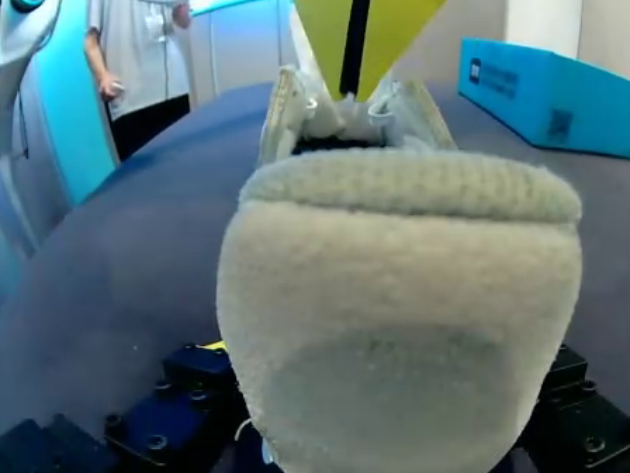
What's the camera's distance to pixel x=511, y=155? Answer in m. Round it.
Close to 0.29 m.
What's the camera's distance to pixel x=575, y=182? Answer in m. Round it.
Close to 0.23 m.
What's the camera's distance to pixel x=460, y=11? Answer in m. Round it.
Close to 1.15 m.
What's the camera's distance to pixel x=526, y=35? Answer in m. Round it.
Close to 1.05 m.
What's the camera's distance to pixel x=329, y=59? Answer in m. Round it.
Close to 0.06 m.
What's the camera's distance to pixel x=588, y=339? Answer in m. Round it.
Close to 0.11 m.
